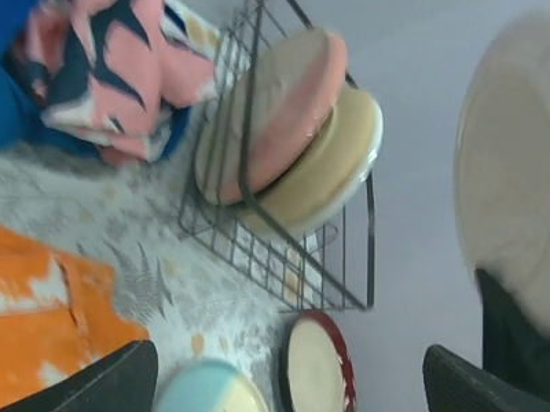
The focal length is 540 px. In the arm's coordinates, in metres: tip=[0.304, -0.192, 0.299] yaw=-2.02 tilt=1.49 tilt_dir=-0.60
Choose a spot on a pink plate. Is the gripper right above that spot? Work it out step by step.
Pink plate: at (281, 109)
Spot straight below the gripper: left of the picture
Gap right in the picture ≈ 0.176 m
Gap up in the picture ≈ 0.327 m
Picture right, in the arm's axes = (cos(yaw), sin(yaw)) = (cos(-2.02), sin(-2.02)) = (-0.434, -0.901)
Picture up, in the arm's axes = (-sin(yaw), cos(yaw)) = (0.901, -0.434)
Move = gap right * picture right + gap up * picture up = 0.176 * (-0.434, -0.901) + 0.327 * (0.901, -0.434) = (0.218, -0.300) m
Target = tip + move = (0.304, -0.192) + (0.218, -0.300) = (0.522, -0.492) m
Length of the move = sqrt(0.218^2 + (-0.300)^2) = 0.371 m
Lined up (within 0.02 m)? 0.371 >= 0.02, so no
